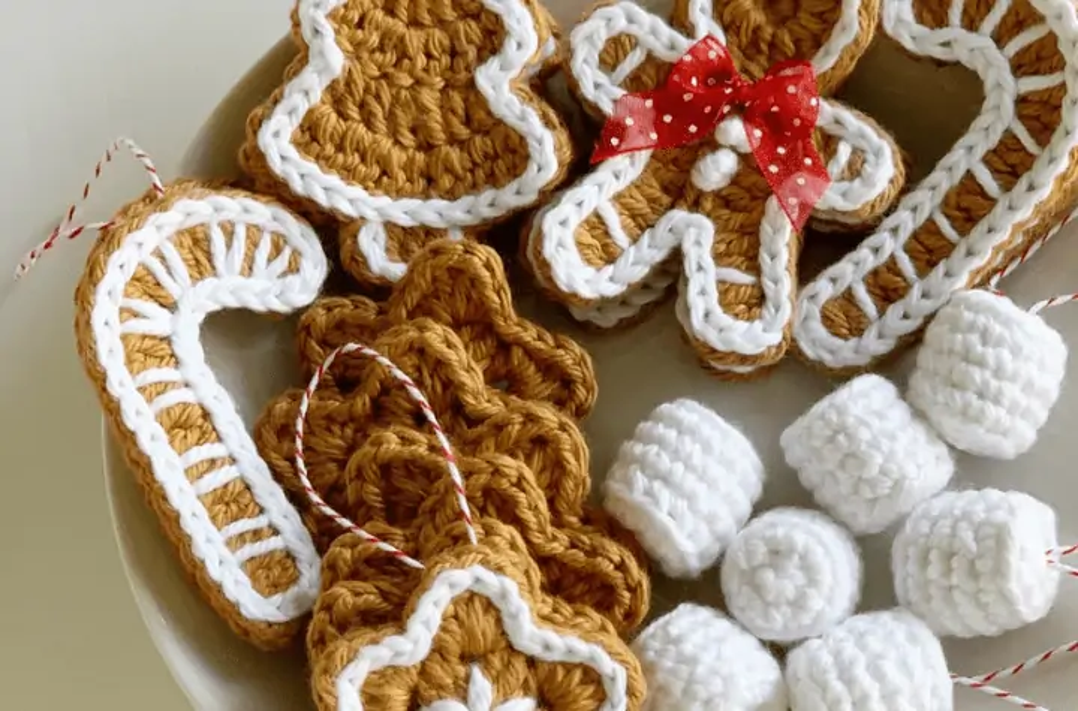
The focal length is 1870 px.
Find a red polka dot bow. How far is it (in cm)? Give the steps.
Pixel: (714, 102)
Edge pixels: (619, 99), (819, 156)
Size in pixels = √((819 − 619)² + (156 − 99)²) = 208 px
True size ≈ 4.0 cm
Distance from the camera = focal length × true size / size in pixels = 1870 × 4.0 / 208 = 36.0 cm
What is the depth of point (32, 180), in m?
0.439
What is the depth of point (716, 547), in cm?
34.8
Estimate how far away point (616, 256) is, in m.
0.359
